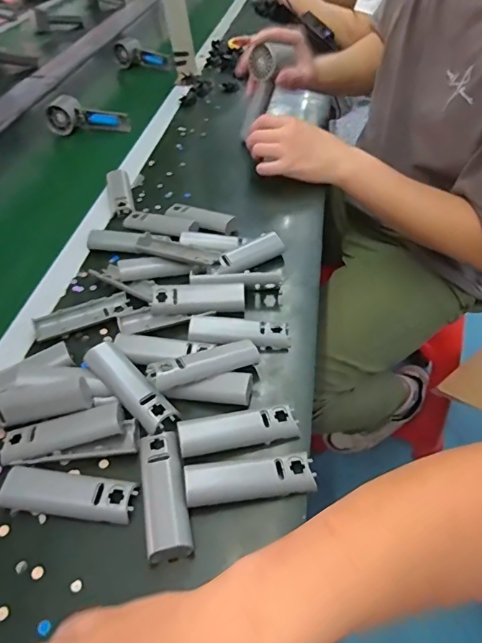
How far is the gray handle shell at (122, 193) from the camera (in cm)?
70.8
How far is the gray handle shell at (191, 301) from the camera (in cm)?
52.0
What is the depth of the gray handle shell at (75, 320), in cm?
52.4
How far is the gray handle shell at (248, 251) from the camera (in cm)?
57.5
